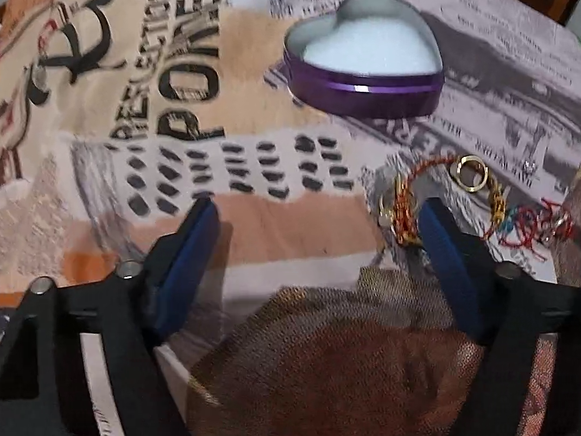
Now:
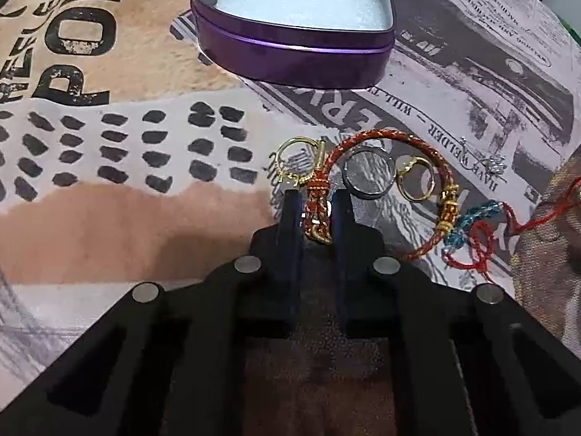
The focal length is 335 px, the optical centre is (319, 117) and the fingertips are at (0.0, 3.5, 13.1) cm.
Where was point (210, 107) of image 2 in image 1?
[310, 138]
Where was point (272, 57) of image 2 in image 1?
[353, 98]
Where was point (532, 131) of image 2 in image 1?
[557, 138]
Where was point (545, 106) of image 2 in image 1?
[567, 117]
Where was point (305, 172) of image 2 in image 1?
[388, 179]
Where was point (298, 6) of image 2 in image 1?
[368, 56]
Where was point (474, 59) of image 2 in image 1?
[506, 85]
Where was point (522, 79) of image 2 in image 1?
[546, 97]
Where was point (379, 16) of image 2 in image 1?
[430, 59]
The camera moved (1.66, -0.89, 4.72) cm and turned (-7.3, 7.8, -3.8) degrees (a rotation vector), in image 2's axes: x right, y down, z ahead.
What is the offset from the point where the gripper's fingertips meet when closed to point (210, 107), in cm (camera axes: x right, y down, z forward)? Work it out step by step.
Match in image 1: (310, 138)
Lens distortion: small
Corrected for the turn = (310, 138) rotated by (7.3, -7.8, 3.8) degrees = (264, 93)
Parallax in x = 264 - 210 = 54 px
Pixels from centre = 264 - 319 = -55 px
Depth = (focal length * move right - pixels from centre * move ahead) / parallax = (335 * 1.66 - (-55) * 4.72) / 54 = (556.1 - (-259.6)) / 54 = 815.7 / 54 = 15.1 cm
Right of the camera ~ -5.1 cm
Down from the camera ~ -0.4 cm
From the fingertips = (right, down, depth) - fingertips = (-5.1, -0.4, 15.1) - (0.0, 3.5, 13.1) = (-5.1, -3.9, 2.0) cm
Would closing now pinch that exact spot? no
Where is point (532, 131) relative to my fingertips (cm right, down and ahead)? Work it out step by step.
Match in image 1: (557, 138)
Lens distortion: too large to triangulate
Depth by eye ~ 15.6 cm
Right of the camera ~ 11.7 cm
Down from the camera ~ 0.8 cm
From the fingertips = (right, down, depth) - fingertips = (11.7, 0.8, 15.6) - (0.0, 3.5, 13.1) = (11.7, -2.7, 2.5) cm
Would closing now pinch that exact spot? no
